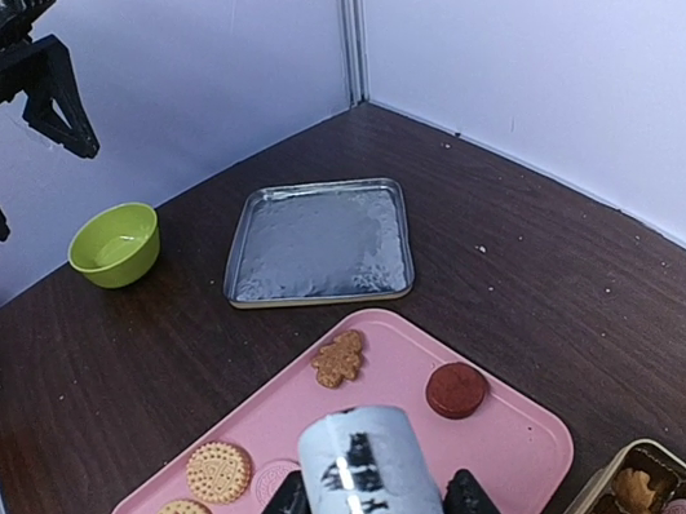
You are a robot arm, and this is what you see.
As for the spot at pixel [668, 482] and the spot at pixel [129, 176], the farther away is the spot at pixel [129, 176].
As for the spot at pixel [106, 379] and the spot at pixel [442, 193], the farther away is the spot at pixel [442, 193].
The distance between the lens and the spot at pixel [155, 360] is 37.7 cm.
The spot at pixel [540, 292] is at a depth of 38.9 cm.
The spot at pixel [587, 309] sits 36.6 cm from the camera.
Straight-line distance, the spot at pixel [129, 176] to the spot at pixel [587, 309]: 58.4 cm.
The spot at pixel [106, 379] lies at a distance from the spot at pixel [442, 193] of about 42.2 cm.
